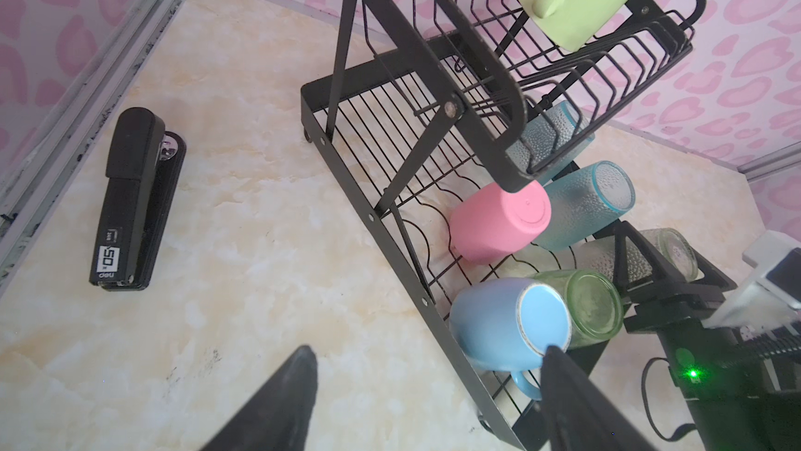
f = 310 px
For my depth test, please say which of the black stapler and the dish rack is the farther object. The dish rack.
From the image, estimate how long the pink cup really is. 4.7 inches.
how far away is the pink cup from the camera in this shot 12.0 inches.
